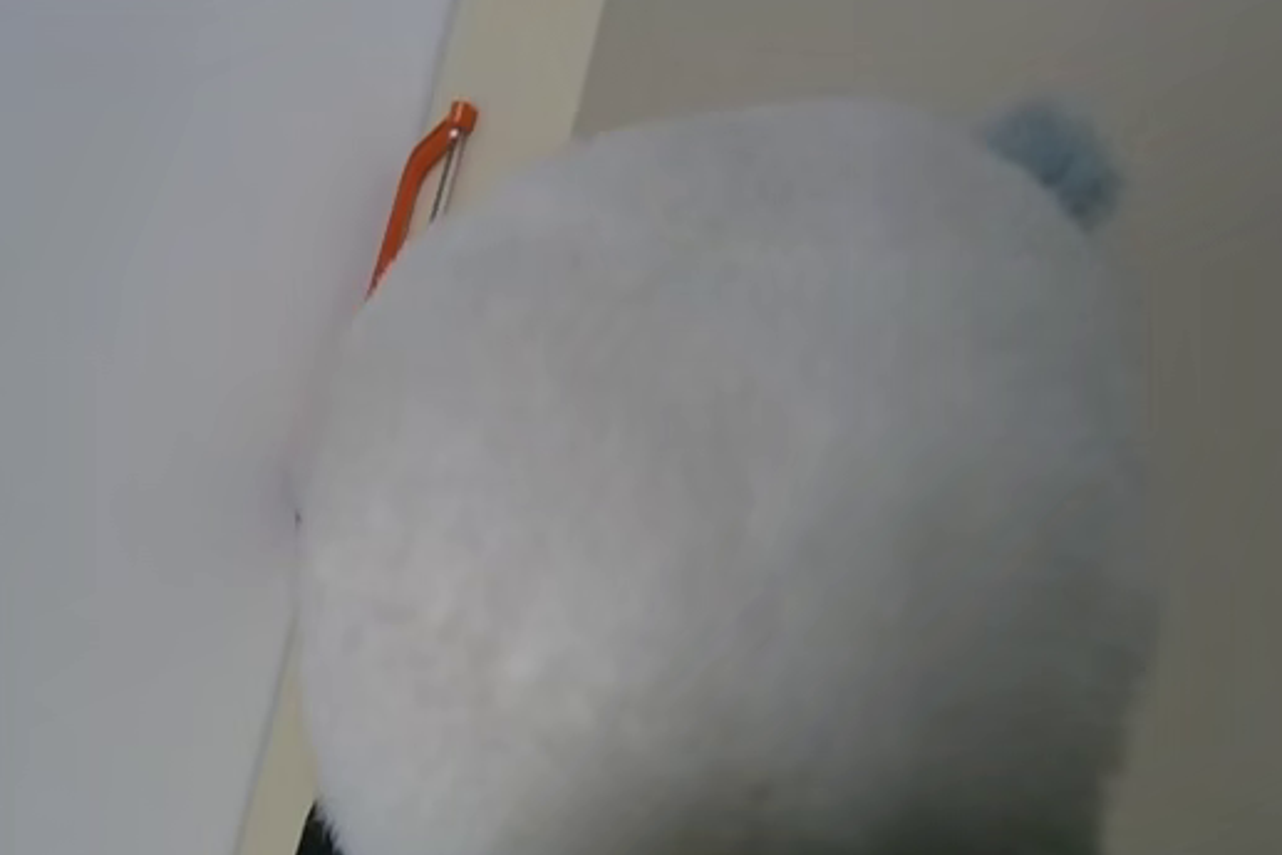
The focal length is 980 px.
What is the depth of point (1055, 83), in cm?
19.0
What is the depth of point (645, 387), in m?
0.094
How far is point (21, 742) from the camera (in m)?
0.494
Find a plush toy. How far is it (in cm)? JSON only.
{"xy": [712, 576], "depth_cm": 8.7}
